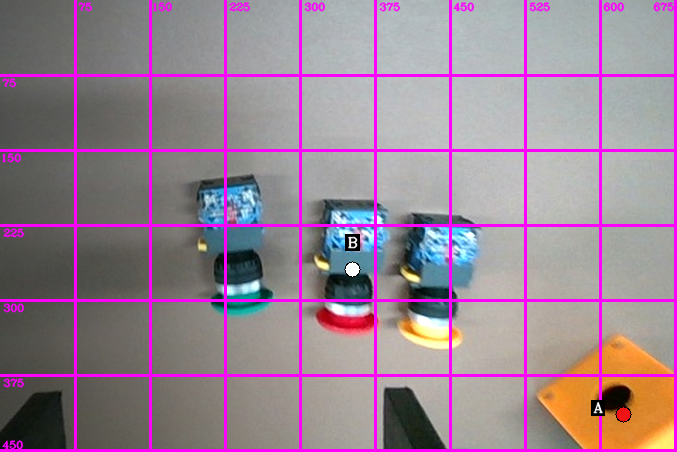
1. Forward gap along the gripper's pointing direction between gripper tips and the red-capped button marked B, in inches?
5.9 inches.
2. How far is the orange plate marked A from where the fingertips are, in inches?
11.5 inches.
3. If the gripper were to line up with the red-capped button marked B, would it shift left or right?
Right.
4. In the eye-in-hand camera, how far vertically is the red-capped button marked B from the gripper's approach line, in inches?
0.1 inches up.
